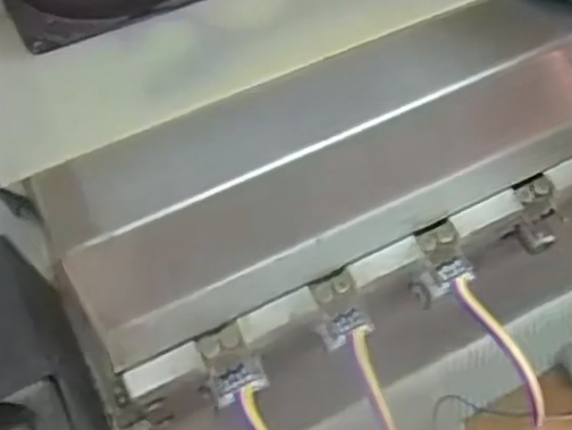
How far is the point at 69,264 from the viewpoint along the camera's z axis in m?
0.291

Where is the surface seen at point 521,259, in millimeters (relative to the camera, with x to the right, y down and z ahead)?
(147, 28, 501)

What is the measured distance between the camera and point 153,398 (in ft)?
0.962

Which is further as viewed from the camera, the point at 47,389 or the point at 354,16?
the point at 354,16

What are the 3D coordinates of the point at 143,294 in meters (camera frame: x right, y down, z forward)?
(-0.068, 0.038, 0.408)

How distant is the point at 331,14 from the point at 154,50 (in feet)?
0.235

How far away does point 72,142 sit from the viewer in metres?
0.304

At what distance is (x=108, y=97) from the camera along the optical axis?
314mm

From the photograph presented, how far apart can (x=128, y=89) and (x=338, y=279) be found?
107 mm

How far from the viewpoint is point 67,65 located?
0.321 meters

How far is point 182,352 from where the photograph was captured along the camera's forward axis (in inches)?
11.50

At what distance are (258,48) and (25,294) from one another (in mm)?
127

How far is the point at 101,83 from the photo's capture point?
31.7 cm

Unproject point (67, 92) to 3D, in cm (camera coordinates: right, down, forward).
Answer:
(-8.1, -4.6, 31.5)

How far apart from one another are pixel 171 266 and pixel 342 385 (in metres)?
0.169

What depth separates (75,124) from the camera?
30.7cm

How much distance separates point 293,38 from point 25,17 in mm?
99

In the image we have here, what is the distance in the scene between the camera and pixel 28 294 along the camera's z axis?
1.011 ft

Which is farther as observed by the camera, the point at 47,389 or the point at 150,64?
the point at 150,64

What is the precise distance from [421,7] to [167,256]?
178mm

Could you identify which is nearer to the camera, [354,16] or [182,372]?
[182,372]
